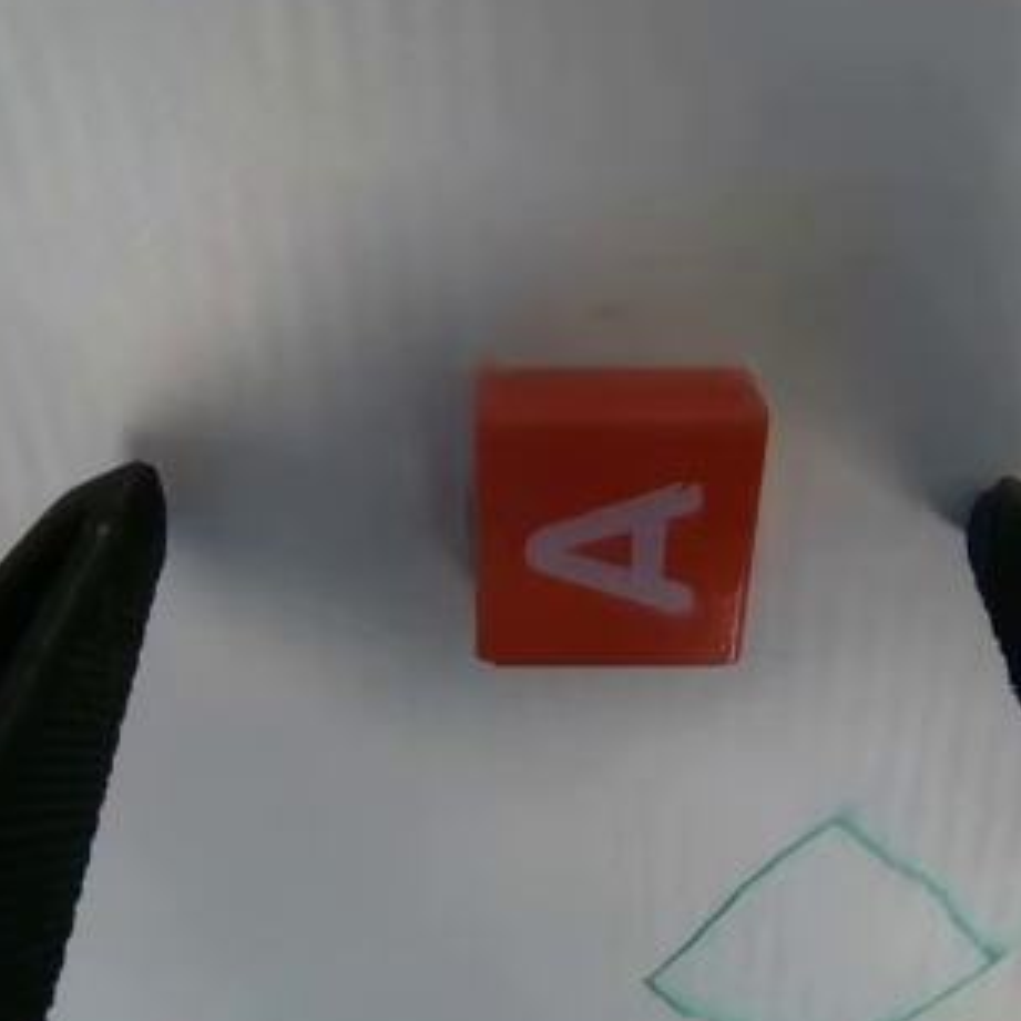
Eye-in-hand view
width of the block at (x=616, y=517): 2.8 centimeters
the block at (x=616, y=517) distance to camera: 10.8 centimeters
